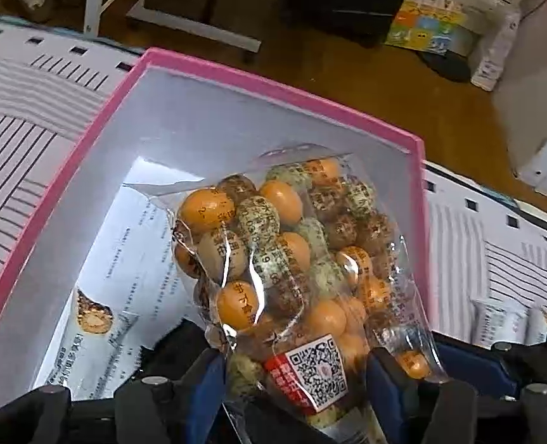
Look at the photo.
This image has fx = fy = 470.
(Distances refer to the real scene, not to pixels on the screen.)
* **distance between point [132, 319] and point [310, 97]:** 19.2 centimeters.
* **the open pink box at [33, 237] camera depth:** 21.2 centimeters.
* **point [141, 275] depth:** 32.4 centimeters.
